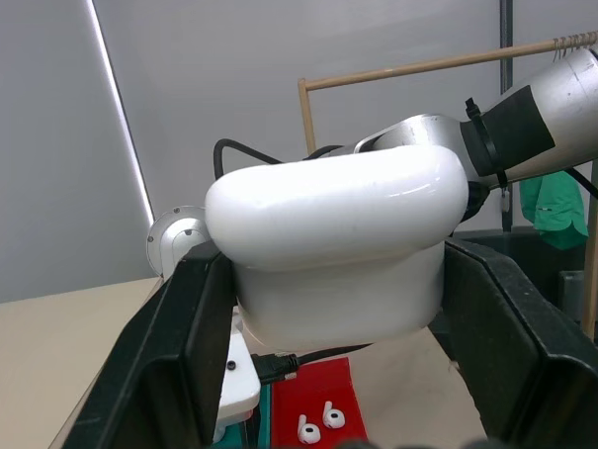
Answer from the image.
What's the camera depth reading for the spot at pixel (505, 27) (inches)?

Approximately 41.7 inches.

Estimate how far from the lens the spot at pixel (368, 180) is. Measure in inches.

Approximately 2.9 inches.

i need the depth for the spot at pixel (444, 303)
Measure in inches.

Approximately 3.8 inches.

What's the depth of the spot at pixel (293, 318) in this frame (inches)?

Approximately 3.6 inches.

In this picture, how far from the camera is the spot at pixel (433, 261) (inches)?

Approximately 3.4 inches.

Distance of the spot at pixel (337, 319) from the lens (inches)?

Approximately 3.6 inches.

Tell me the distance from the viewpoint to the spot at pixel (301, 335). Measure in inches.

Approximately 3.6 inches.

